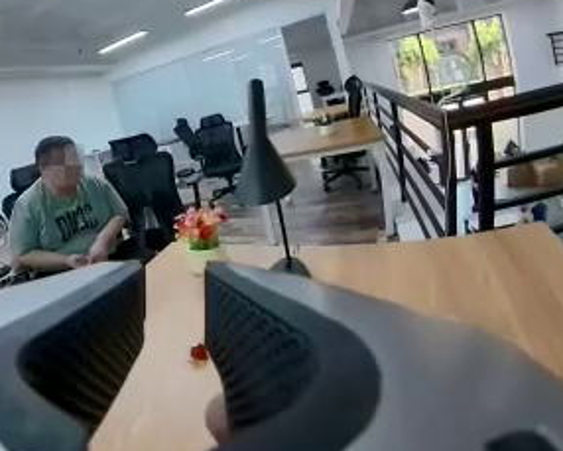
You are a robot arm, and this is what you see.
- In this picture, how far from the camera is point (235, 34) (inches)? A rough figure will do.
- around 183 in
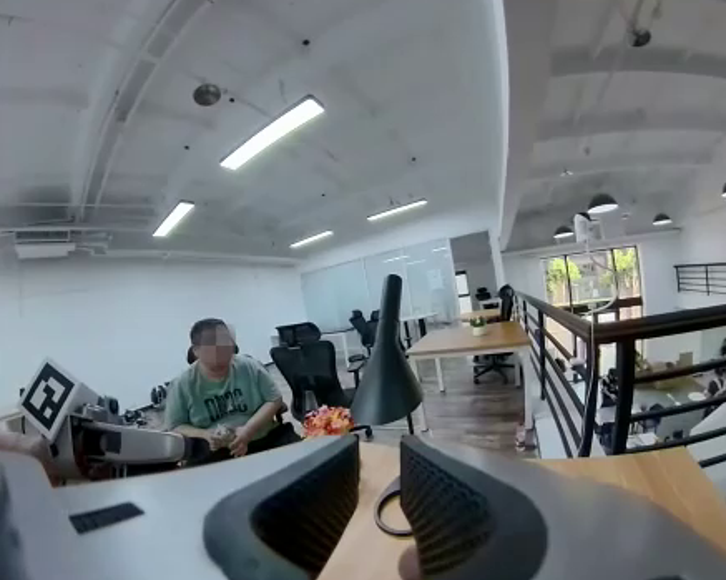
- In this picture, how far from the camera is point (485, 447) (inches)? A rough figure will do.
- around 59 in
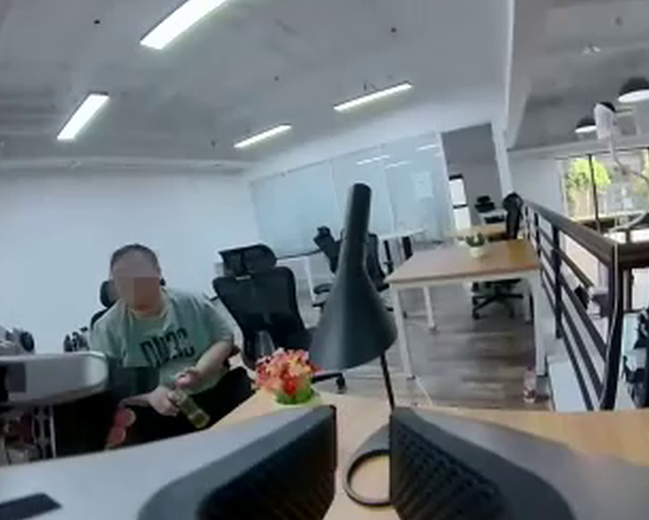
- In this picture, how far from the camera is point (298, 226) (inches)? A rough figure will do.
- around 232 in
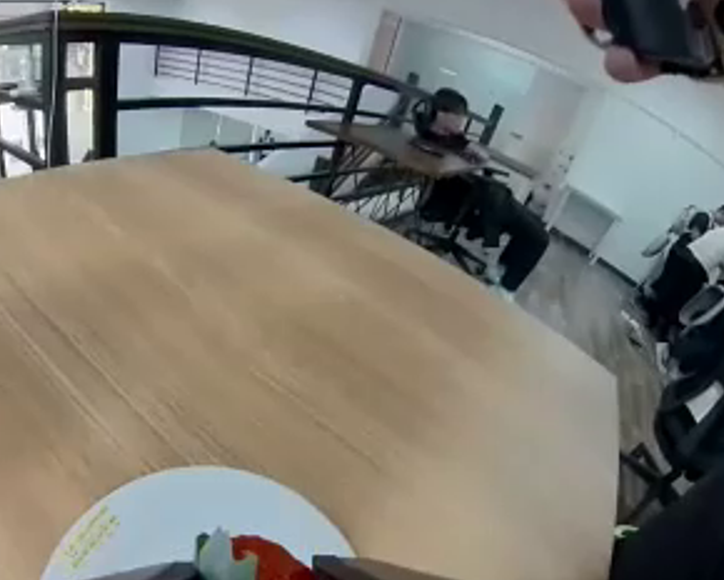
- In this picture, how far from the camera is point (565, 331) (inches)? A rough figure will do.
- around 114 in
